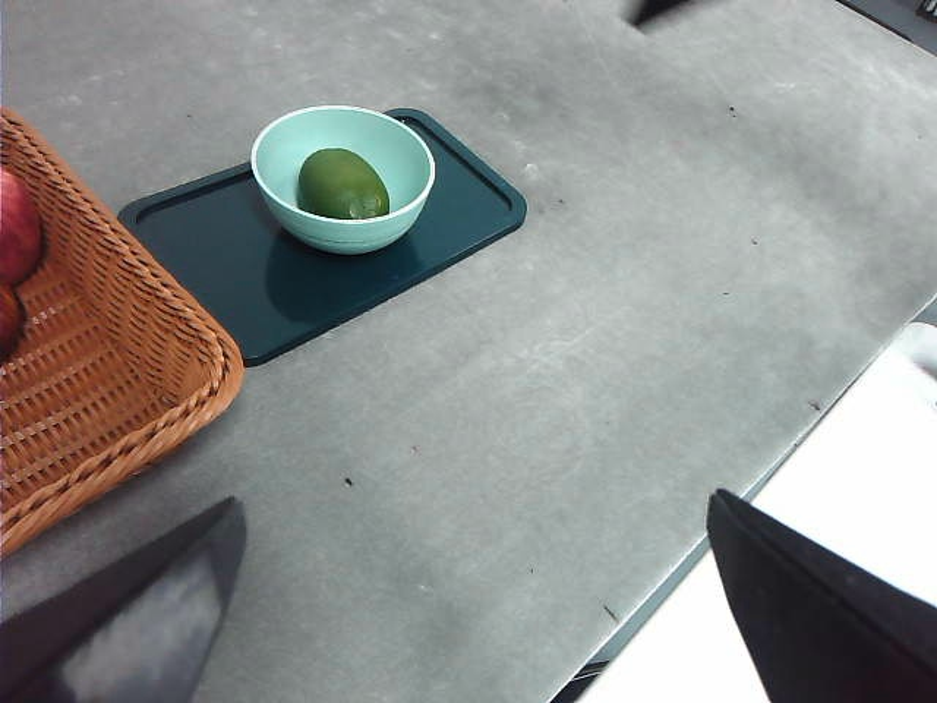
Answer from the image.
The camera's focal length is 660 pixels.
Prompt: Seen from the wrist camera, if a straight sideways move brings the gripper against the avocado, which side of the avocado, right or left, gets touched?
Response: Right.

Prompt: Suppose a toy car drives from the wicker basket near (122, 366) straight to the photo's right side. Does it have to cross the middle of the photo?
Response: Yes.

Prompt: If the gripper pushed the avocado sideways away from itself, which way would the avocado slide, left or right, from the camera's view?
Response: Left.

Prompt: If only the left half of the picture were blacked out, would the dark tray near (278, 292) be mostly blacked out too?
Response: Yes.

